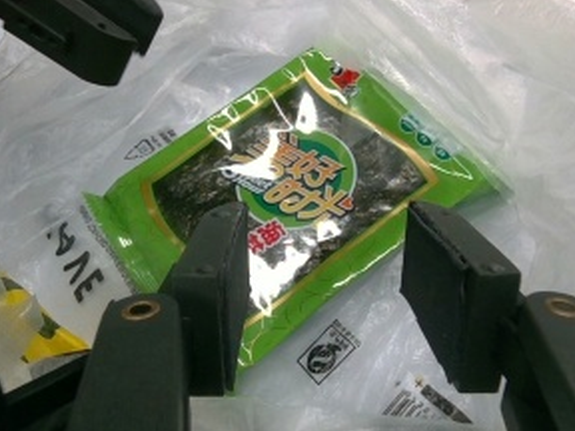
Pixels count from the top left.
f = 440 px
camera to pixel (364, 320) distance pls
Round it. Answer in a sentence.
By my estimate, pixel (364, 320) is 6 inches from the camera.
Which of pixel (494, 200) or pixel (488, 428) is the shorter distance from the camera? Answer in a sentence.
Depth-wise, of pixel (494, 200) and pixel (488, 428), the nearer is pixel (488, 428).
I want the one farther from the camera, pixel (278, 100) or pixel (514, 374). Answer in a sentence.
Comparing pixel (278, 100) with pixel (514, 374), the object at greater depth is pixel (278, 100).
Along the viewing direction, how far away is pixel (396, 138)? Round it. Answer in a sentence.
Looking through the camera, pixel (396, 138) is about 7 inches away.
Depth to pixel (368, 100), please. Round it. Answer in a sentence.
In camera coordinates, pixel (368, 100) has a depth of 8 inches.
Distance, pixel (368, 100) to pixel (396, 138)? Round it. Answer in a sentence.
A string stretched from pixel (368, 100) to pixel (396, 138) would measure 1 inch.
